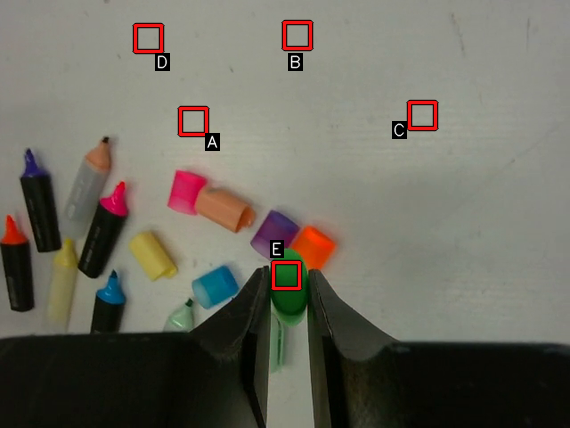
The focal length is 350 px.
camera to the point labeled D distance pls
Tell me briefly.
About 0.281 m.
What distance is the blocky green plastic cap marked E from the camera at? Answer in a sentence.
The camera is 0.133 m from the blocky green plastic cap marked E.
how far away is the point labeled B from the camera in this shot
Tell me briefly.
Maybe 0.244 m.
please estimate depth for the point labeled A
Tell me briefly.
0.278 m from the camera.
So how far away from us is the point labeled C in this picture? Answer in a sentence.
I'd estimate 0.227 m.
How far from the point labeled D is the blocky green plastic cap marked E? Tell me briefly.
Looks like 0.251 m.
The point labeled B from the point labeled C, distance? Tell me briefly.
Approximately 0.103 m.
